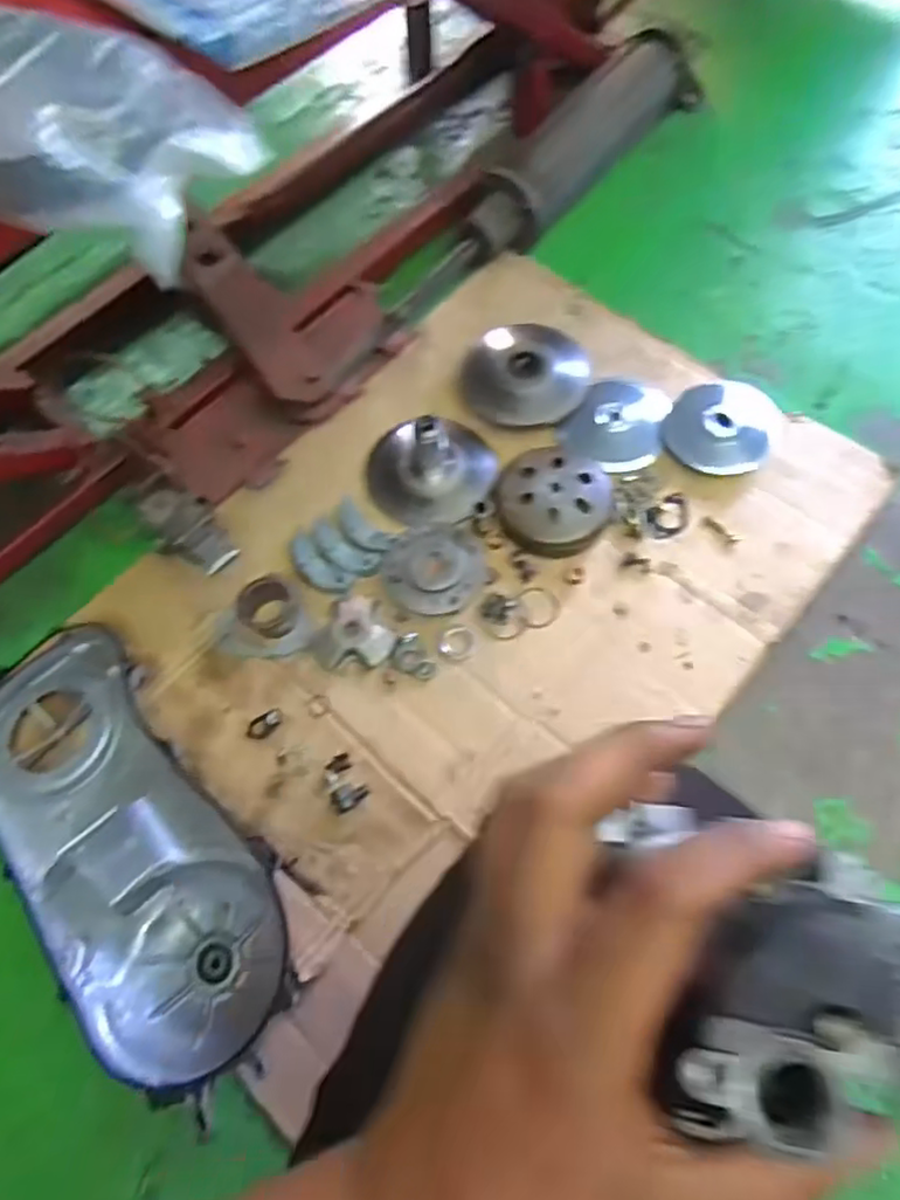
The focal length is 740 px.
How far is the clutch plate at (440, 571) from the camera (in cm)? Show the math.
Opposite edges: (380, 571), (487, 571)
Physical span ≈ 11.7 cm
Apparent span = 487 − 380 = 107 px
Depth = focal length × physical span ÷ apparent span = 740 × 11.7 ÷ 107 = 80.9 cm
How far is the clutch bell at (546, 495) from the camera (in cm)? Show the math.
Opposite edges: (493, 501), (614, 501)
Physical span ≈ 13.7 cm
Apparent span = 614 − 493 = 121 px
Depth = focal length × physical span ÷ apparent span = 740 × 13.7 ÷ 121 = 83.8 cm
